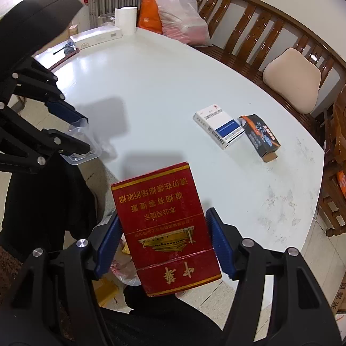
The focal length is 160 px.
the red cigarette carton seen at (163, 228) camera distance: 105 mm
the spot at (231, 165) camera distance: 275 mm
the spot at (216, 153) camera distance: 281 mm
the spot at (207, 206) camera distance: 240 mm
